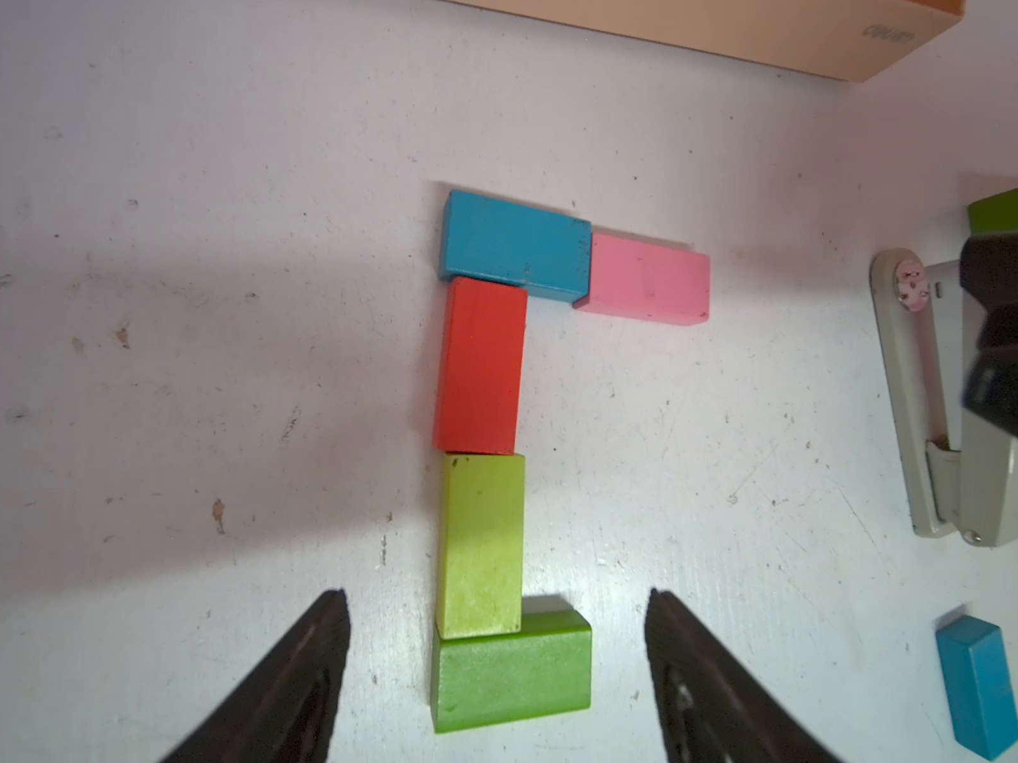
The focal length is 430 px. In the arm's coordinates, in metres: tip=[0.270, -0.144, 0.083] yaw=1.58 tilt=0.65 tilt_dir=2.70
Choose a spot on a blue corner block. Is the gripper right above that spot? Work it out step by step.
Blue corner block: pixel (516, 243)
Going straight down, the gripper lands at: (442, 547)
Gap right in the picture: about 0.027 m
Gap up in the picture: about 0.104 m
Picture right, in the arm's axes = (cos(yaw), sin(yaw)) = (cos(1.58), sin(1.58)) = (-0.009, 1.000)
Picture up, in the arm's axes = (-sin(yaw), cos(yaw)) = (-1.000, -0.009)
Move = gap right * picture right + gap up * picture up = 0.027 * (-0.009, 1.000) + 0.104 * (-1.000, -0.009) = (-0.104, 0.026) m
New position = tip + move = (0.270, -0.144) + (-0.104, 0.026) = (0.166, -0.118) m
Length of the move = sqrt((-0.104)^2 + 0.026^2) = 0.107 m
Lined up (within 0.02 m)? 0.107 >= 0.02, so no
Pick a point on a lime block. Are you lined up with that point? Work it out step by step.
Lime block: pixel (480, 543)
Going straight down, the gripper lands at: (442, 547)
Gap right in the picture: about 0.013 m
Gap up in the picture: about 0.000 m
Picture right, in the arm's axes = (cos(yaw), sin(yaw)) = (cos(1.58), sin(1.58)) = (-0.009, 1.000)
Picture up, in the arm's axes = (-sin(yaw), cos(yaw)) = (-1.000, -0.009)
Move = gap right * picture right + gap up * picture up = 0.013 * (-0.009, 1.000) + 0.000 * (-1.000, -0.009) = (0.000, 0.013) m
New position = tip + move = (0.270, -0.144) + (0.000, 0.013) = (0.270, -0.131) m
Length of the move = sqrt(0.000^2 + 0.013^2) = 0.013 m
Lined up (within 0.02 m)? 0.013 < 0.02, so yes
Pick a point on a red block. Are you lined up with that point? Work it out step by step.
Red block: pixel (480, 367)
Going straight down, the gripper lands at: (442, 547)
Gap right in the picture: about 0.013 m
Gap up in the picture: about 0.059 m
Picture right, in the arm's axes = (cos(yaw), sin(yaw)) = (cos(1.58), sin(1.58)) = (-0.009, 1.000)
Picture up, in the arm's axes = (-sin(yaw), cos(yaw)) = (-1.000, -0.009)
Move = gap right * picture right + gap up * picture up = 0.013 * (-0.009, 1.000) + 0.059 * (-1.000, -0.009) = (-0.059, 0.012) m
New position = tip + move = (0.270, -0.144) + (-0.059, 0.012) = (0.211, -0.132) m
Length of the move = sqrt((-0.059)^2 + 0.012^2) = 0.060 m
Lined up (within 0.02 m)? 0.060 >= 0.02, so no
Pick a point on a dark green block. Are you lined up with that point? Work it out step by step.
Dark green block: pixel (513, 673)
Going straight down, the gripper lands at: (442, 547)
Gap right in the picture: about 0.027 m
Gap up in the picture: about -0.044 m
Picture right, in the arm's axes = (cos(yaw), sin(yaw)) = (cos(1.58), sin(1.58)) = (-0.009, 1.000)
Picture up, in the arm's axes = (-sin(yaw), cos(yaw)) = (-1.000, -0.009)
Move = gap right * picture right + gap up * picture up = 0.027 * (-0.009, 1.000) + (-0.044) * (-1.000, -0.009) = (0.044, 0.027) m
New position = tip + move = (0.270, -0.144) + (0.044, 0.027) = (0.314, -0.117) m
Length of the move = sqrt(0.044^2 + 0.027^2) = 0.052 m
Lined up (within 0.02 m)? 0.052 >= 0.02, so no
